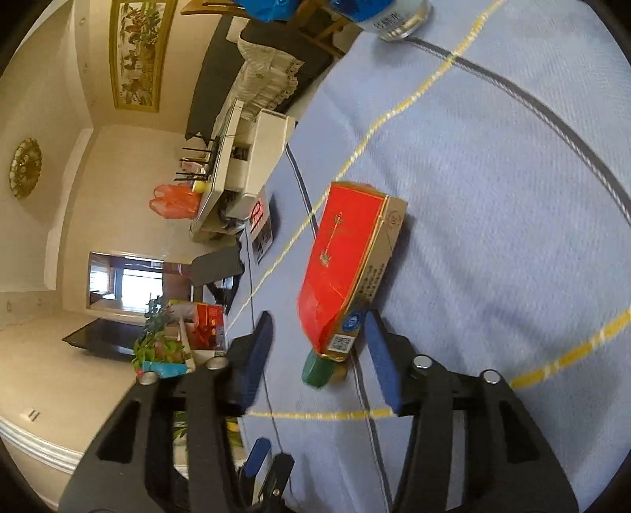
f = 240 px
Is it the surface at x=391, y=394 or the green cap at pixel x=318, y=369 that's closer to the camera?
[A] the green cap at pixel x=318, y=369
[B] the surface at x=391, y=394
B

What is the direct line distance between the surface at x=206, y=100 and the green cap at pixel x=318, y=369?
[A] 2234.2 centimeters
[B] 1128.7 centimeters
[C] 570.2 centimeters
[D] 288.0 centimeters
D

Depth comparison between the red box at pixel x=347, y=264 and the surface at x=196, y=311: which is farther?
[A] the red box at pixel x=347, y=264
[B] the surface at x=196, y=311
B

